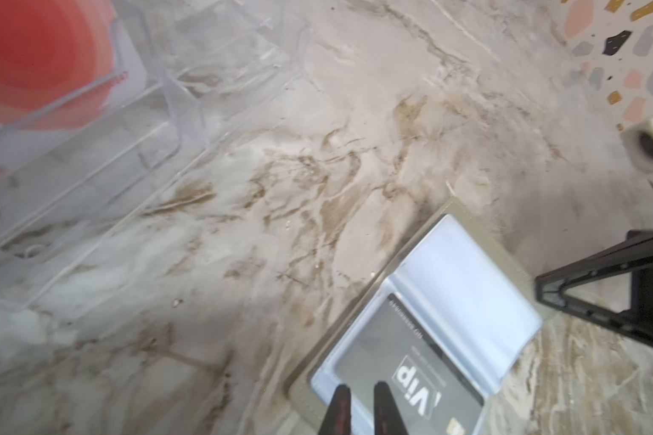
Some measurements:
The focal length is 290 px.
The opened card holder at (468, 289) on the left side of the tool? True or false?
false
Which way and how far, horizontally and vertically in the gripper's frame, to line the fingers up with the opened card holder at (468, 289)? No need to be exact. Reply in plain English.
In the end effector's frame, pointing the fingers straight at the opened card holder at (468, 289) calls for a shift of 7cm to the right and 2cm down.
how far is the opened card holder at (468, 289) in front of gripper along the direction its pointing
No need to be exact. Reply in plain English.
The forward distance from the fingertips along the tool axis to the opened card holder at (468, 289) is 9cm.
